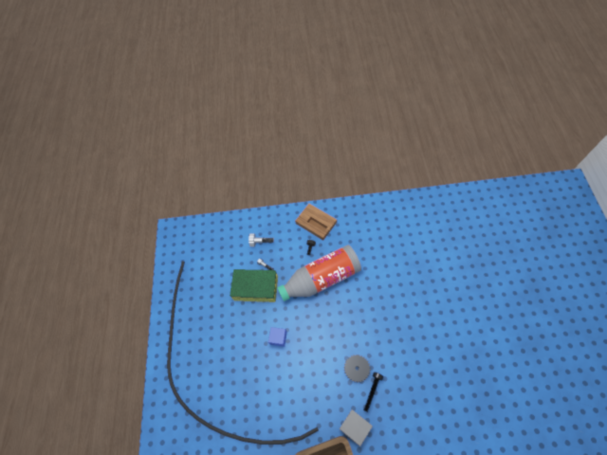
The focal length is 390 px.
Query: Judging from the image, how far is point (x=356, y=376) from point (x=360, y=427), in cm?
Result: about 8 cm
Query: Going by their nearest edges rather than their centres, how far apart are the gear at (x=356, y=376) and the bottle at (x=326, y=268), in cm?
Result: about 13 cm
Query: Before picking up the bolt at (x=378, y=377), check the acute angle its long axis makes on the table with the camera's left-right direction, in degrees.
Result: about 65°
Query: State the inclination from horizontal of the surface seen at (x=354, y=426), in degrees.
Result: about 0°
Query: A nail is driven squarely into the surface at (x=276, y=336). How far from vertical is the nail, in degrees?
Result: about 0°
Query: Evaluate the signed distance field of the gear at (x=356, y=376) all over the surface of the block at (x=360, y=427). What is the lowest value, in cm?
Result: about 5 cm
